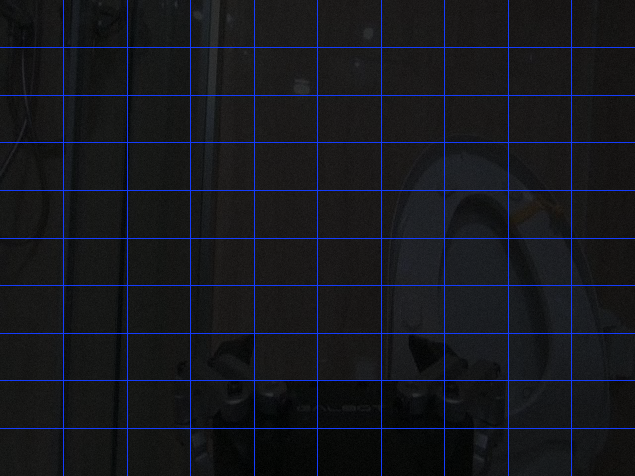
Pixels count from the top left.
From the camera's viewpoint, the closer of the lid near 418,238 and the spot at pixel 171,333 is the lid near 418,238.
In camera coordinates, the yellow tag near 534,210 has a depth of 61.6cm.
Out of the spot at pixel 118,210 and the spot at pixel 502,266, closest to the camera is the spot at pixel 118,210.
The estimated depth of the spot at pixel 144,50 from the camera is 51.4cm.
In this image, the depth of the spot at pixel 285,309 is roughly 84.0cm.
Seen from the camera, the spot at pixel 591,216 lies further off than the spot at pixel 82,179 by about 50.6cm.
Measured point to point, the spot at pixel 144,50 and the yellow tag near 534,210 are 72.1cm apart.
